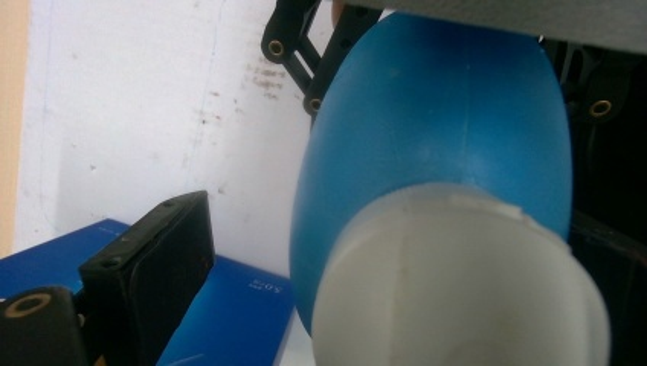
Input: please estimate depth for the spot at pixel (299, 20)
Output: 15.0 centimetres.
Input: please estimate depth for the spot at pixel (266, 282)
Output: 35.8 centimetres.
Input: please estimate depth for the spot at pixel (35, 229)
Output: 41.0 centimetres.
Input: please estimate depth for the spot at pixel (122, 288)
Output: 6.3 centimetres.
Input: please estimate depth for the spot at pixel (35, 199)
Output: 40.0 centimetres.
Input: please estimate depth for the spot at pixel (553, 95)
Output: 7.3 centimetres.
